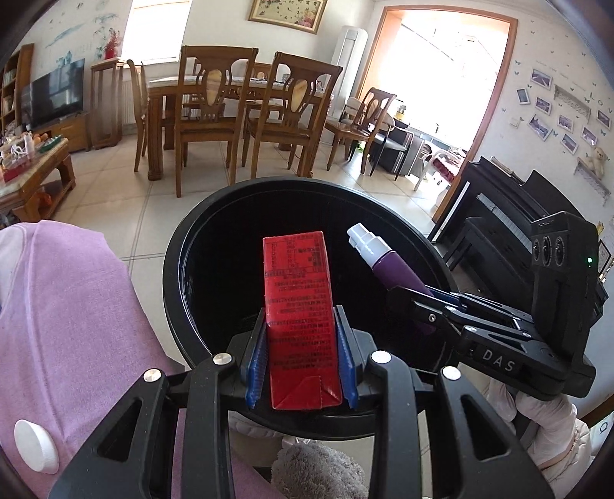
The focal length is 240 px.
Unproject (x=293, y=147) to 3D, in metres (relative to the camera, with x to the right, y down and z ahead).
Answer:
(-0.076, -0.987, 1.975)

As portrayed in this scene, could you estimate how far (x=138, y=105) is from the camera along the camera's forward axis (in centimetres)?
121.1

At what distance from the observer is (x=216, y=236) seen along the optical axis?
0.219 meters

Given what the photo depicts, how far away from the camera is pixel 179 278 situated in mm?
145

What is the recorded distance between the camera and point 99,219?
1093 mm

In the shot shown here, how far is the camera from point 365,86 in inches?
105.20

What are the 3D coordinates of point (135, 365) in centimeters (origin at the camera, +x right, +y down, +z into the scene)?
(-9.4, 6.1, 9.9)

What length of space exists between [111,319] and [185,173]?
188.8cm

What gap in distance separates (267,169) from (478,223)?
5.625ft

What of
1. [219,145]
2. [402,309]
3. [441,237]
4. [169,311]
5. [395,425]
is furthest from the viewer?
[219,145]

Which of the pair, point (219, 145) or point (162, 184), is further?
point (219, 145)

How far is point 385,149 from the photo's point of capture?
252.3 centimetres

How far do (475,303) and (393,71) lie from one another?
3.925 metres

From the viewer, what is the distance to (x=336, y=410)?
110 millimetres

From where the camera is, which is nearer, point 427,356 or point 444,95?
point 427,356

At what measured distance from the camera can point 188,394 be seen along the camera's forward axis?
61 millimetres

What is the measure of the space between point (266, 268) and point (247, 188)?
0.512 feet

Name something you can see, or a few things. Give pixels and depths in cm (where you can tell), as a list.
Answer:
- red rectangular drink carton (299, 318): 10.1 cm
- lilac cloth (77, 307)
- round black plastic bin (192, 238): 18.2 cm
